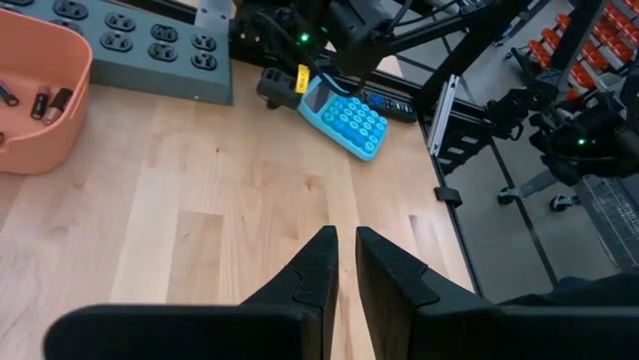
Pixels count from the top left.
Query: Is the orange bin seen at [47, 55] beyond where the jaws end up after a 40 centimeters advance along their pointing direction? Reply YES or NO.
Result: NO
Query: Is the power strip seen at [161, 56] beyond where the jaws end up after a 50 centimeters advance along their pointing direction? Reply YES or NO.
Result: NO
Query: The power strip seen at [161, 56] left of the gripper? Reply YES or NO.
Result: YES
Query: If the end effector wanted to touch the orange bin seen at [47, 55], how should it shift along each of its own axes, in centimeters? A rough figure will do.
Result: 30 centimeters to the left; 7 centimeters up; 27 centimeters forward
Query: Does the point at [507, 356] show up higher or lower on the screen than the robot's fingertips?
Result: lower
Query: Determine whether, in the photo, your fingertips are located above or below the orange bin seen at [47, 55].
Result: below
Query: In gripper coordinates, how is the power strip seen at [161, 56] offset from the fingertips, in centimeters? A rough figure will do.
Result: 22 centimeters to the left; 7 centimeters up; 34 centimeters forward
